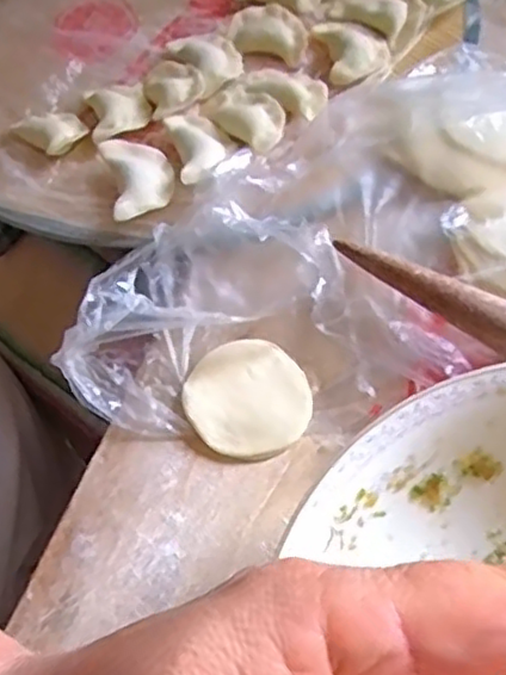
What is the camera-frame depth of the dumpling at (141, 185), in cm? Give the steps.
Edges: (124, 139), (124, 222)
Real size across the line of sight ~ 4.4 cm
Size in pixels = 222 - 139 = 83 px
Focal length ~ 740 px
Depth = focal length * real size / size in pixels = 740 * 4.4 / 83 = 39.2 cm
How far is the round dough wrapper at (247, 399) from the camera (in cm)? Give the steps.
Edges: (180, 401), (313, 401)
Real size across the line of sight ~ 6.0 cm
Size in pixels = 313 - 180 = 133 px
Depth = focal length * real size / size in pixels = 740 * 6.0 / 133 = 33.4 cm
